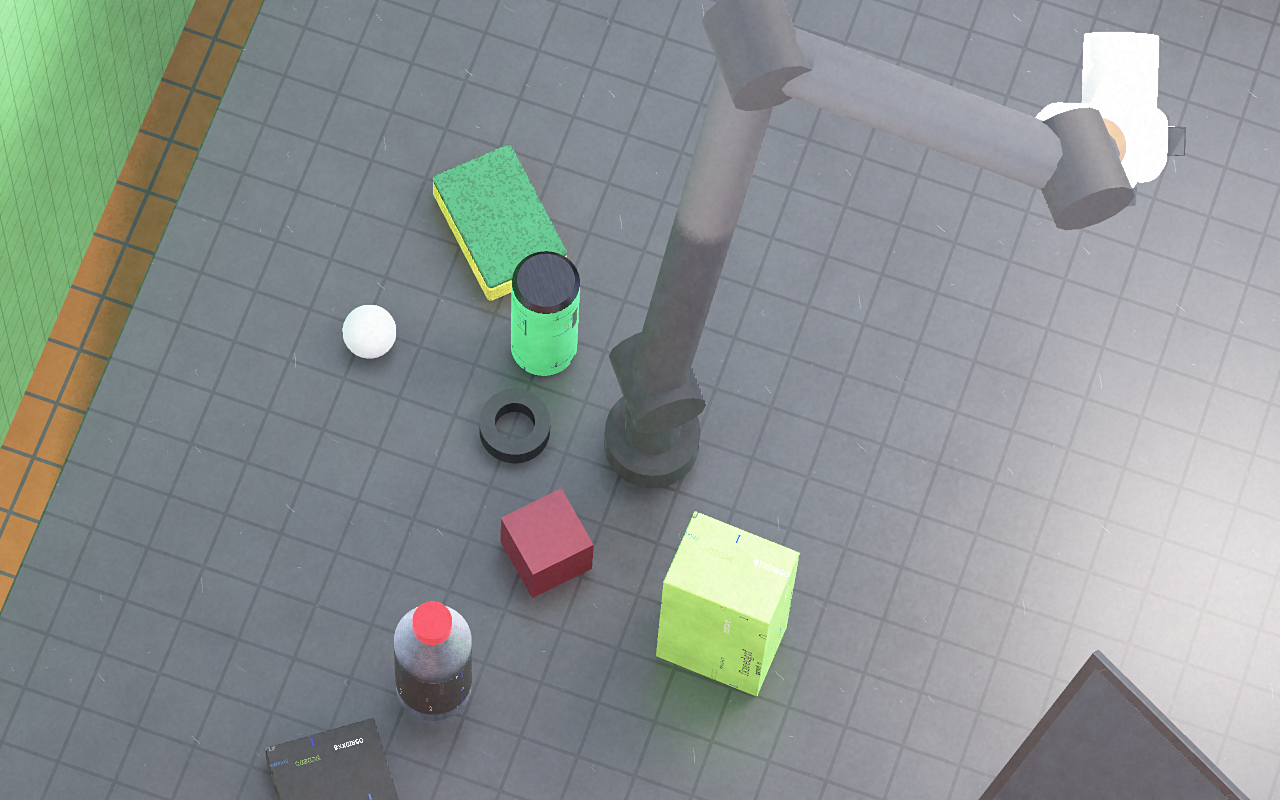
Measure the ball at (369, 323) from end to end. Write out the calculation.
True size ≈ 4.1 cm
Edges: (369, 305), (369, 357)
Apparent size = 357 − 305 = 52 px
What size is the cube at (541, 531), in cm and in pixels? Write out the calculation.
True size ≈ 6.7 cm
Edges: (528, 505), (565, 580)
Apparent size = √((565 − 528)² + (580 − 505)²) = 84 px
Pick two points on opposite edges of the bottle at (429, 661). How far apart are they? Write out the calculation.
True size ≈ 5.7 cm
Edges: (395, 661), (471, 661)
Apparent size = 471 − 395 = 76 px
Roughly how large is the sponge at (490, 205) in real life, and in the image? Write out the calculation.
True size ≈ 9.5 cm
Edges: (468, 161), (519, 261)
Apparent size = √((519 − 468)² + (261 − 161)²) = 112 px
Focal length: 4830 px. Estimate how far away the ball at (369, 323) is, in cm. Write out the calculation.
Distance = focal length × true size / apparent size = 4830 × 4.1 / 52 = 380.8 cm
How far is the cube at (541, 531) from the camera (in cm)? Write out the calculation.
Distance = focal length × true size / apparent size = 4830 × 6.7 / 84 = 385.2 cm
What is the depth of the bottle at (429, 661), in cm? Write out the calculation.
Distance = focal length × true size / apparent size = 4830 × 5.7 / 76 = 362.2 cm
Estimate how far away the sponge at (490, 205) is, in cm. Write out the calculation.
Distance = focal length × true size / apparent size = 4830 × 9.5 / 112 = 409.7 cm
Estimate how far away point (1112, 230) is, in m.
3.926
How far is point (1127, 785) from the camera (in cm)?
362.8
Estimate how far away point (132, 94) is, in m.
4.545
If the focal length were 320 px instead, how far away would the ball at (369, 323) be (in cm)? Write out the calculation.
Distance = focal length × true size / apparent size = 320 × 4.1 / 52 = 25.2 cm
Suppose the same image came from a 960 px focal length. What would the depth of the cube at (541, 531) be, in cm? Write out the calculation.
Distance = focal length × true size / apparent size = 960 × 6.7 / 84 = 76.6 cm
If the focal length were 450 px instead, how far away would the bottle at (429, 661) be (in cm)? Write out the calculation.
Distance = focal length × true size / apparent size = 450 × 5.7 / 76 = 33.8 cm
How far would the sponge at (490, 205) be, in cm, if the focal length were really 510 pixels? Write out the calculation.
Distance = focal length × true size / apparent size = 510 × 9.5 / 112 = 43.3 cm
